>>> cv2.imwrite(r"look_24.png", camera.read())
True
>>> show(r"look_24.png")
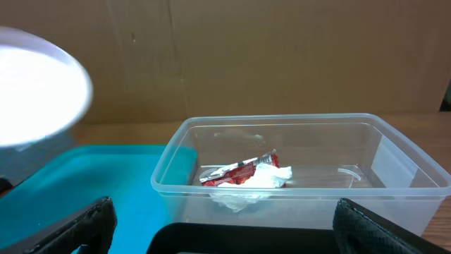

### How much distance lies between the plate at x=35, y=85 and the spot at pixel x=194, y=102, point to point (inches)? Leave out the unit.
14.5

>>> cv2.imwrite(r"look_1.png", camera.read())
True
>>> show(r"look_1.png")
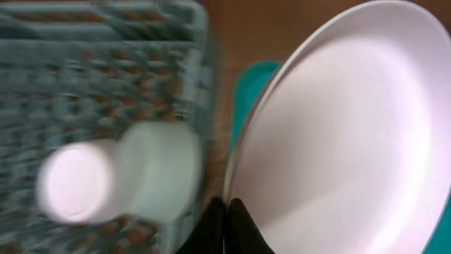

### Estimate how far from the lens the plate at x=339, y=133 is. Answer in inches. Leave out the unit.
5.5

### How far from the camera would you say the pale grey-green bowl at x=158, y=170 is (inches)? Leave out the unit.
8.3

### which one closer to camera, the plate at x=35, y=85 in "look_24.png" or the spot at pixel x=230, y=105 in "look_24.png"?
plate at x=35, y=85 in "look_24.png"

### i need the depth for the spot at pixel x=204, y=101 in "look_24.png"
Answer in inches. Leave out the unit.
24.6

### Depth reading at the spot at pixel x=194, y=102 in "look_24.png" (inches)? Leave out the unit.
24.7

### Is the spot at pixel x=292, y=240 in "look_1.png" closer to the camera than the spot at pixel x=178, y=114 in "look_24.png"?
yes

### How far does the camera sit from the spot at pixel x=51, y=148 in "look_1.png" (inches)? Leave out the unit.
14.7

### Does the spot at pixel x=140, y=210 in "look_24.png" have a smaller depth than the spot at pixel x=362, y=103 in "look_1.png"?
no

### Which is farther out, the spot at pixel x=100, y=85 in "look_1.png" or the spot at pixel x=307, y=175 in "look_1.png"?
spot at pixel x=100, y=85 in "look_1.png"

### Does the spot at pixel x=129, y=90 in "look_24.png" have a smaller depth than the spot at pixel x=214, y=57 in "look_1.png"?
no

